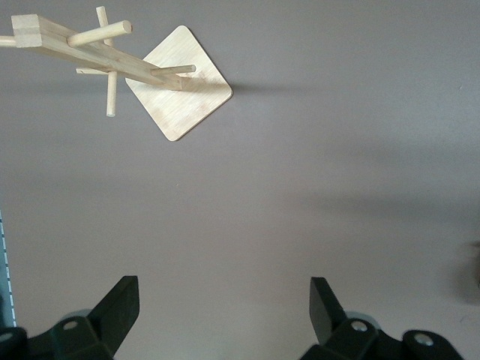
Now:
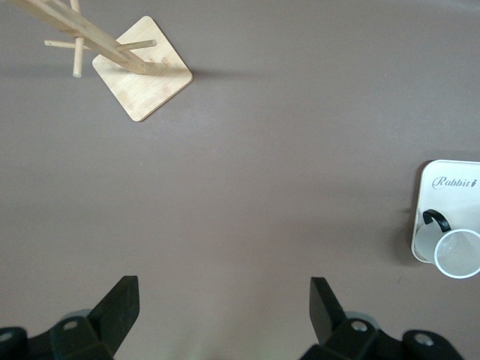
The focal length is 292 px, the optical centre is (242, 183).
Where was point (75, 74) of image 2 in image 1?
[108, 114]
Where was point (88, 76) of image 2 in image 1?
[122, 92]
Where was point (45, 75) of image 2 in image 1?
[79, 92]
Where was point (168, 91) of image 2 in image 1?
[205, 109]
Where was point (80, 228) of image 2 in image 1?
[118, 247]
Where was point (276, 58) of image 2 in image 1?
[327, 70]
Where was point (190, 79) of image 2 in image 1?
[229, 94]
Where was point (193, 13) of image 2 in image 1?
[233, 19]
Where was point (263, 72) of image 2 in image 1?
[312, 85]
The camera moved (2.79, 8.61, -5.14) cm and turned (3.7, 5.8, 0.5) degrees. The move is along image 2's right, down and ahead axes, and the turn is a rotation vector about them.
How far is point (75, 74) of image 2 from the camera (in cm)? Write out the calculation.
In image 1: (108, 114)
Lens distortion: small
Corrected for the turn = (108, 114) rotated by (-3.7, -5.8, -0.5) degrees = (72, 132)
Parallax in y = 132 - 74 = 58 px
Pixels from centre = 132 - 183 = -51 px
Depth = (focal length × move down - pixels from centre × move ahead) / parallax = (292 × 8.61 - (-51) × (-5.14)) / 58 = (2514.12 - 262.14) / 58 = 2251.98 / 58 = 38.8 cm
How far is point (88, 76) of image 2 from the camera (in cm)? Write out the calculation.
In image 1: (122, 92)
Lens distortion: small
Corrected for the turn = (122, 92) rotated by (-3.7, -5.8, -0.5) degrees = (88, 110)
Parallax in y = 110 - 76 = 34 px
Pixels from centre = 110 - 183 = -73 px
Depth = (focal length × move down - pixels from centre × move ahead) / parallax = (292 × 8.61 - (-73) × (-5.14)) / 34 = (2514.12 - 375.22) / 34 = 2138.9 / 34 = 62.9 cm
